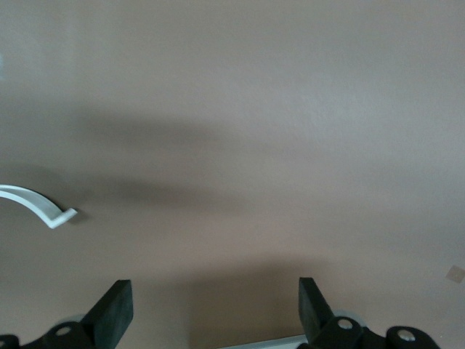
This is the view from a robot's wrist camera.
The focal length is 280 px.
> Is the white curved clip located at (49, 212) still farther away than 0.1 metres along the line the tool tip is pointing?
Yes.
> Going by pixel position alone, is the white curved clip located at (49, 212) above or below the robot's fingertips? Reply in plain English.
In the photo, the white curved clip located at (49, 212) is above the robot's fingertips.
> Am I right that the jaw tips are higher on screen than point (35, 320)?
Yes.
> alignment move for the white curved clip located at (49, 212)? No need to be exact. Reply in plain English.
Needs 0.22 metres left and 0.00 metres up to point at the white curved clip located at (49, 212).
